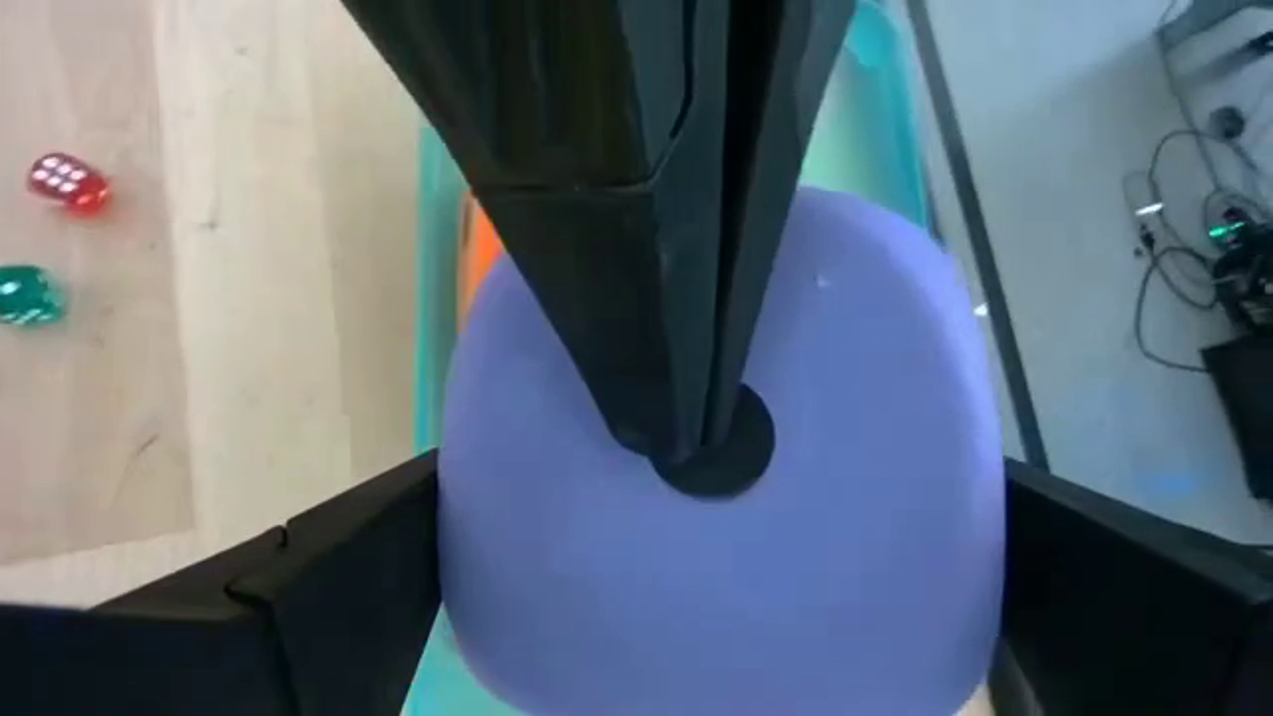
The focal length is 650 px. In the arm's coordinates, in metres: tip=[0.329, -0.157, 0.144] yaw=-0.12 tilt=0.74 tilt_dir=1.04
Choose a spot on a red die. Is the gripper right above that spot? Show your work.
Red die: pixel (64, 179)
Where the gripper would land: (705, 469)
Gap right in the image: about -0.154 m
Gap up in the image: about 0.094 m
Image right, in the arm's axes = (cos(yaw), sin(yaw)) = (cos(-0.12), sin(-0.12)) = (0.993, -0.120)
Image up, in the arm's axes = (-sin(yaw), cos(yaw)) = (0.120, 0.993)
Move = gap right * image right + gap up * image up = -0.154 * (0.993, -0.120) + 0.094 * (0.120, 0.993) = (-0.142, 0.112) m
New position = tip + move = (0.329, -0.157) + (-0.142, 0.112) = (0.187, -0.045) m
Distance to move = sqrt((-0.142)^2 + 0.112^2) = 0.181 m
Lined up (within 0.02 m)? 0.181 >= 0.02, so no
